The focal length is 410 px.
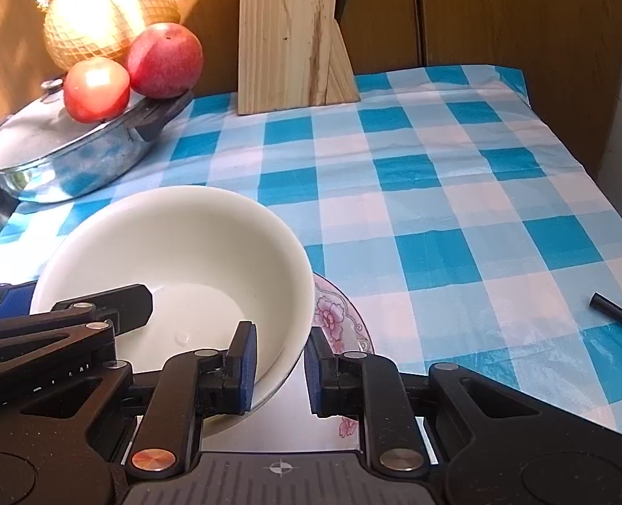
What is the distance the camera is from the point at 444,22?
48.9cm

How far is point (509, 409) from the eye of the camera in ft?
0.242

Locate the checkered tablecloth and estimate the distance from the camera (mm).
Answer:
(477, 195), 342 mm

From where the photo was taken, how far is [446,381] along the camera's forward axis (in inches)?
3.36

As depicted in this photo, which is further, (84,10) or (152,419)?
(84,10)

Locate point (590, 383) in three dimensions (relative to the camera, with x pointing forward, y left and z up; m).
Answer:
(0.206, -0.172, -0.080)

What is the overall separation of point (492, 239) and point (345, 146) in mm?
189

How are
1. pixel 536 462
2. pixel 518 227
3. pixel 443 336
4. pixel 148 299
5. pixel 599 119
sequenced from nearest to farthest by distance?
pixel 536 462, pixel 148 299, pixel 443 336, pixel 518 227, pixel 599 119

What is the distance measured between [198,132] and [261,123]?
81 millimetres

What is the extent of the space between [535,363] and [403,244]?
13.3 centimetres

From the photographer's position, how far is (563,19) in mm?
466

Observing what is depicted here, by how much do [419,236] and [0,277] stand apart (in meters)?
0.403

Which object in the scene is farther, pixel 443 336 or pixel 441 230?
pixel 441 230

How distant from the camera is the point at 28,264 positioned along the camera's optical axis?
0.353 meters

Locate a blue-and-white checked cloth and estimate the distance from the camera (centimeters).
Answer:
(450,195), 34.6 centimeters

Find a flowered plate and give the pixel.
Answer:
[341, 316]

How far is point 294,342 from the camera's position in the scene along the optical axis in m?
0.126

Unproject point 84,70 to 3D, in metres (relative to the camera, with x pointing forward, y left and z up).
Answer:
(0.325, 0.209, 0.170)

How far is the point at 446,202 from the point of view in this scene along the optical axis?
34.0cm

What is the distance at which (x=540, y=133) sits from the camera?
40.4cm
